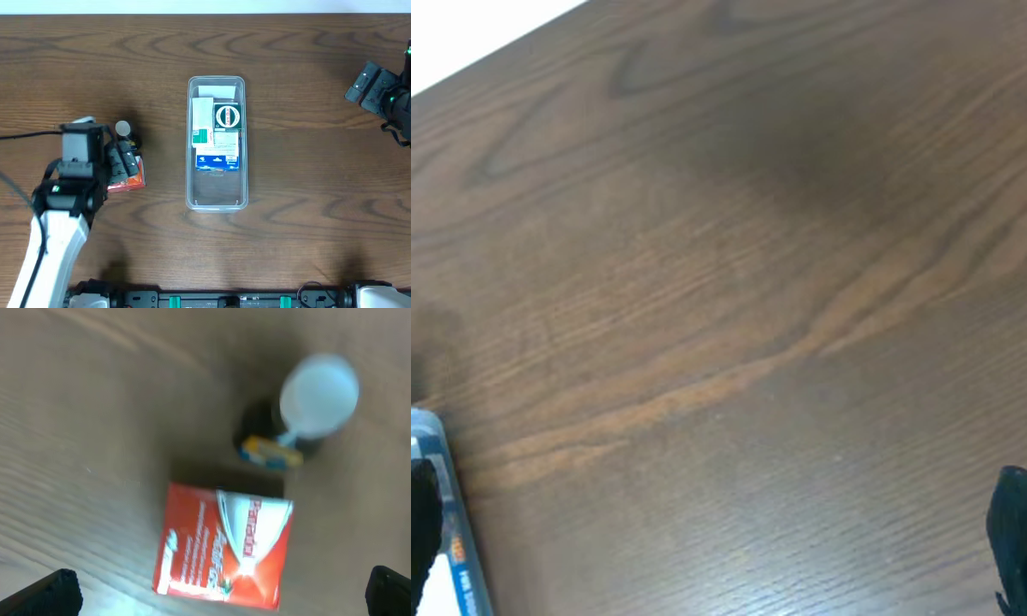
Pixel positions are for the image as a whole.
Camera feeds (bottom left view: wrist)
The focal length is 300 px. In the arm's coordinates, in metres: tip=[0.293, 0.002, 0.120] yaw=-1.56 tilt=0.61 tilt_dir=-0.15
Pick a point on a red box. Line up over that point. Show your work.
Red box: at (226, 545)
Where the gripper would land: (196, 551)
Gap right in the picture ≈ 0.019 m
Gap up in the picture ≈ 0.005 m
Picture right, in the arm's axes = (cos(yaw), sin(yaw)) = (cos(-1.56), sin(-1.56)) = (0.011, -1.000)
Picture up, in the arm's axes = (-sin(yaw), cos(yaw)) = (1.000, 0.011)
Move = gap right · picture right + gap up · picture up = 0.019 · (0.011, -1.000) + 0.005 · (1.000, 0.011) = (0.005, -0.019) m
Target = tip + move = (0.293, 0.002) + (0.005, -0.019) = (0.298, -0.017) m
Length of the move = √(0.005² + (-0.019)²) = 0.01965 m
Lined up to begin with (within 0.02 m)? 0.01965 < 0.02, so yes
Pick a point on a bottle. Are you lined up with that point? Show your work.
Bottle: at (316, 397)
Where the gripper would land: (196, 551)
Gap right in the picture ≈ 0.046 m
Gap up in the picture ≈ 0.073 m
Picture right, in the arm's axes = (cos(yaw), sin(yaw)) = (cos(-1.56), sin(-1.56)) = (0.011, -1.000)
Picture up, in the arm's axes = (-sin(yaw), cos(yaw)) = (1.000, 0.011)
Move = gap right · picture right + gap up · picture up = 0.046 · (0.011, -1.000) + 0.073 · (1.000, 0.011) = (0.074, -0.045) m
Target = tip + move = (0.293, 0.002) + (0.074, -0.045) = (0.367, -0.043) m
Length of the move = √(0.074² + (-0.045)²) = 0.087 m
Lined up (within 0.02 m)? 0.087 ≥ 0.02, so no
